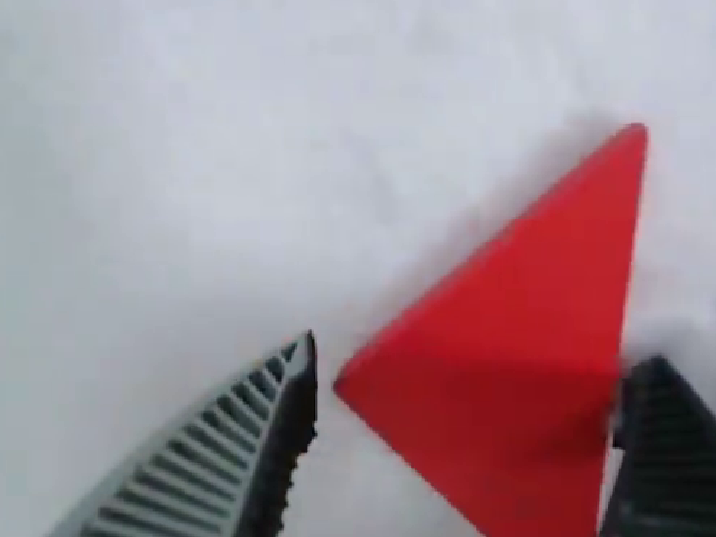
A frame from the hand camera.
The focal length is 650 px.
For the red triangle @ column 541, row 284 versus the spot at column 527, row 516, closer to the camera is the red triangle @ column 541, row 284.
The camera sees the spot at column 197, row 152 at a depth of 4.4 in.
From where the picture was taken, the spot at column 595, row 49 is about 3.8 in away.
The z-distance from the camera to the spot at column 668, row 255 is 4.2 in.
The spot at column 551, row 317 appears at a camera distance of 4.3 in.
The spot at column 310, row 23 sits 4.0 in from the camera.
